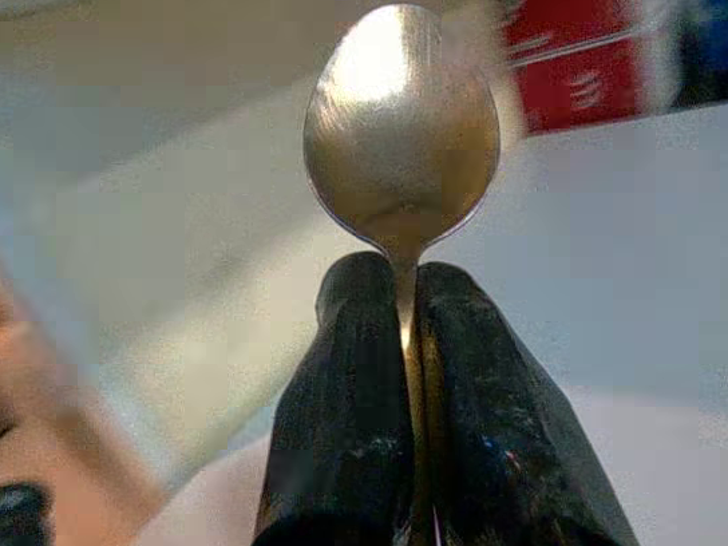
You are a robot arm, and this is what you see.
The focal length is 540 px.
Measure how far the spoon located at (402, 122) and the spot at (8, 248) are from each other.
32.7 cm
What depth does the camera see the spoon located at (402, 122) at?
10.7 cm
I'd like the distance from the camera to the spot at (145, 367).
39.6 cm
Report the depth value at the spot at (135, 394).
39.0 cm
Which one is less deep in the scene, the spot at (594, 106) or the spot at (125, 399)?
the spot at (125, 399)
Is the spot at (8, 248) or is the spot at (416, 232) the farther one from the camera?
the spot at (8, 248)
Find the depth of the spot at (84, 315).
36.7 cm
